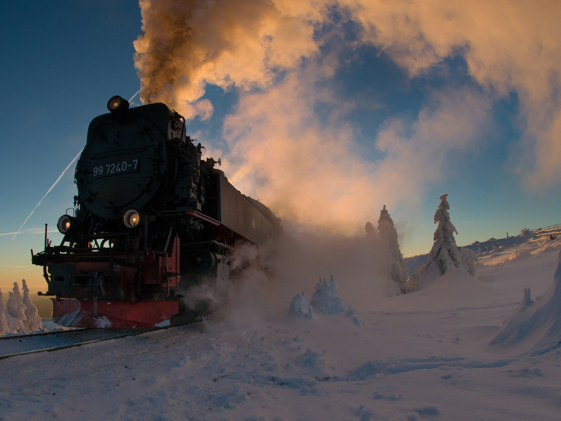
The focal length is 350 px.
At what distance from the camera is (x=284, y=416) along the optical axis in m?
2.76

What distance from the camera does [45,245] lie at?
6542mm

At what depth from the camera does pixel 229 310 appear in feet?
29.4

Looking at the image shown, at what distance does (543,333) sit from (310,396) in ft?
9.32

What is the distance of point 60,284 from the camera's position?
20.4 feet

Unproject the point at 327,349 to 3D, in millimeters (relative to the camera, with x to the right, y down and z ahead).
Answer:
(637, 1966, 4934)

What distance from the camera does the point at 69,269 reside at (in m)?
6.22

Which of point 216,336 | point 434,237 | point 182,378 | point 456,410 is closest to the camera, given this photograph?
point 456,410

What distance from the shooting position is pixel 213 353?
4.98 m

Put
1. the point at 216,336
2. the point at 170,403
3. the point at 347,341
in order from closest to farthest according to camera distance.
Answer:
the point at 170,403 < the point at 347,341 < the point at 216,336

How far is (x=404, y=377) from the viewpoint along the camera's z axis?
3489 mm

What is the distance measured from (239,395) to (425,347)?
2.73 metres

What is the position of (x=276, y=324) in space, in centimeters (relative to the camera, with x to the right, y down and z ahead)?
(-12, 231, 699)

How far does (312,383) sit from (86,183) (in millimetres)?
6782

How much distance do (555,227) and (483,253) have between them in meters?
12.5

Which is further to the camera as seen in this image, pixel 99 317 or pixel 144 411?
pixel 99 317

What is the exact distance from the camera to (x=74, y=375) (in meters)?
4.16

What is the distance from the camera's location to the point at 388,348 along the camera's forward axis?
15.6ft

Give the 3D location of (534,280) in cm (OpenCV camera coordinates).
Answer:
(1056, 298, 1549)

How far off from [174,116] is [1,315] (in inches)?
950

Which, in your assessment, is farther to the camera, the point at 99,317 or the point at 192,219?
the point at 192,219

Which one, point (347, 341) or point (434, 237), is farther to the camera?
point (434, 237)

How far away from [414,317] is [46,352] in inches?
282
